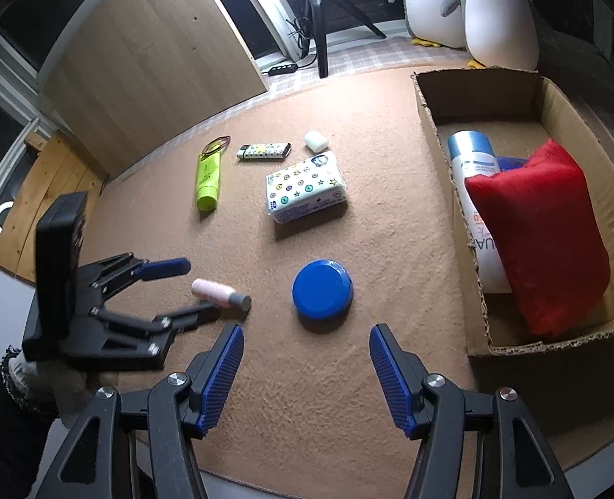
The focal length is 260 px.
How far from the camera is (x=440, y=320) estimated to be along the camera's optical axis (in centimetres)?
17.1

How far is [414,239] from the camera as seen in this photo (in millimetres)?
206

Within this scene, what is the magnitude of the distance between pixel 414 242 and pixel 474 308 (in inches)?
3.46

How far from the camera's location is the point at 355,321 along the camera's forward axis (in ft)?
0.648

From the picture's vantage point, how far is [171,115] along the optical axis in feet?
1.530

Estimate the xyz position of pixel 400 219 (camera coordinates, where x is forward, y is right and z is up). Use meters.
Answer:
(0.218, 0.081, 0.027)

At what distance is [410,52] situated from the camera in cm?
33.5

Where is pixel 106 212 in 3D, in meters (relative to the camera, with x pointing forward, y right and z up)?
(0.527, -0.514, 0.102)

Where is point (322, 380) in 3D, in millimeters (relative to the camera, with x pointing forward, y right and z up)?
(186, 13, -102)

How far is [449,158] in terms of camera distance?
218 mm

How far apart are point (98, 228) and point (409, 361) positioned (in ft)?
2.378

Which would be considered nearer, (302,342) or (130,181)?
(302,342)

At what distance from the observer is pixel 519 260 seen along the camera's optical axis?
0.115 meters

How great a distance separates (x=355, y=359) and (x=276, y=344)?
0.230 ft

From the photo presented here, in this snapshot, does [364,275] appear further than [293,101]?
No

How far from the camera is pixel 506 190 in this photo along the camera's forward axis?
11.4 centimetres

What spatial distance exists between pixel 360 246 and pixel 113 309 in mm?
406

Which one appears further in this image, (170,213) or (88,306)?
(170,213)

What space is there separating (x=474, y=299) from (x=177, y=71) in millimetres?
576

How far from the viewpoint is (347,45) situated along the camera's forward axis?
0.414 m

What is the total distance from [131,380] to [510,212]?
1.423 ft

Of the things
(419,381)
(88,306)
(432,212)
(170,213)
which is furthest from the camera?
(170,213)

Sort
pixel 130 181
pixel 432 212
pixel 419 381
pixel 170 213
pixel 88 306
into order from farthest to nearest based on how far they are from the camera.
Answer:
pixel 130 181, pixel 170 213, pixel 432 212, pixel 88 306, pixel 419 381
